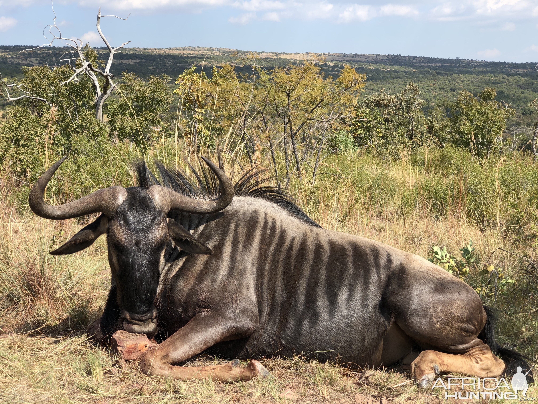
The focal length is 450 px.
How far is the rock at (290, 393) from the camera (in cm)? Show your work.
Edges: (278, 395), (298, 396)
Physical span ≈ 14.2 cm
Span in the image = sqrt((298 - 278)^2 + (396 - 395)^2) = 20 px
Distance from the camera = focal length * physical span / span in the image = 450 * 14.2 / 20 = 319.5 cm
